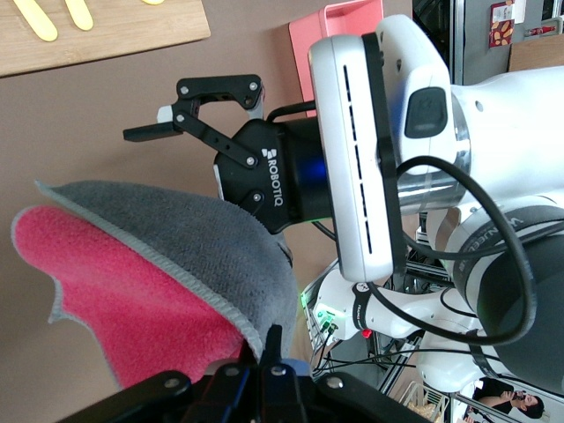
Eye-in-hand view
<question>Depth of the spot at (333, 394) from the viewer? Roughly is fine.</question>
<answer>4 inches</answer>
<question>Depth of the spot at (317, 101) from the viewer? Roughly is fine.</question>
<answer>8 inches</answer>
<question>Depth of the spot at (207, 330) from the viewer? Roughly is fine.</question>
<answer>6 inches</answer>
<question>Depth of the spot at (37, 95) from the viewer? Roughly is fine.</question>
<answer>16 inches</answer>
